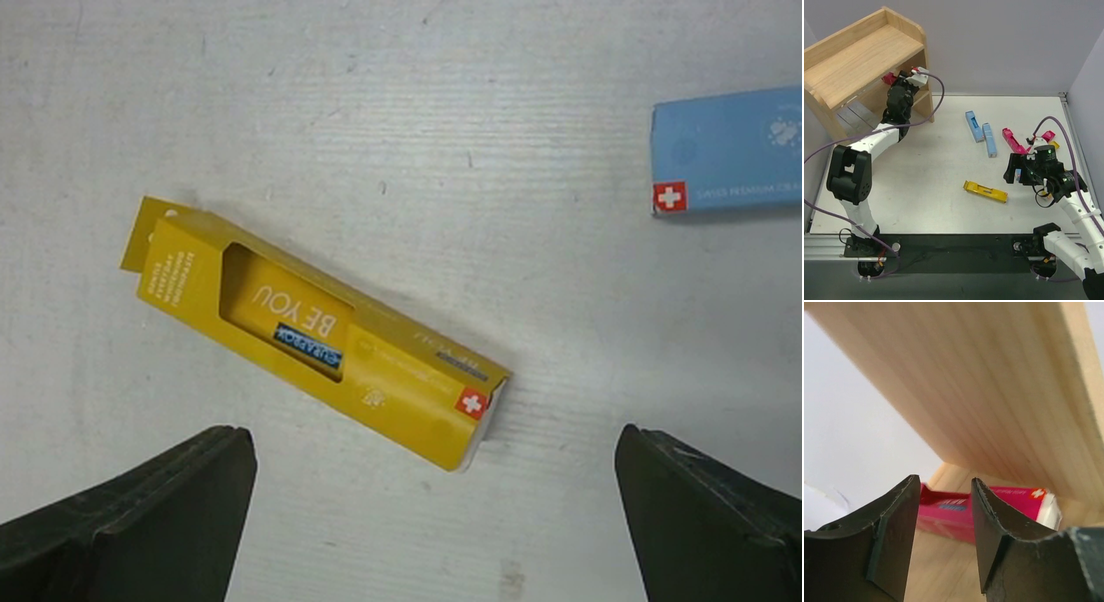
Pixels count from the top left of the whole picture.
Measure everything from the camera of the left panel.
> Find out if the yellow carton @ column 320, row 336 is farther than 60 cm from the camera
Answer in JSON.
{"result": false}
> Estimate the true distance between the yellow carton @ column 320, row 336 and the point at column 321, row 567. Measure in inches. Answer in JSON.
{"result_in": 4.8}
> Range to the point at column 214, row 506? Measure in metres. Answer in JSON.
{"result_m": 0.127}
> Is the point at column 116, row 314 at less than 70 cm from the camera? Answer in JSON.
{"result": true}
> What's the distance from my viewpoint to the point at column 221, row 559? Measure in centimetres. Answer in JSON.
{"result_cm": 13.0}
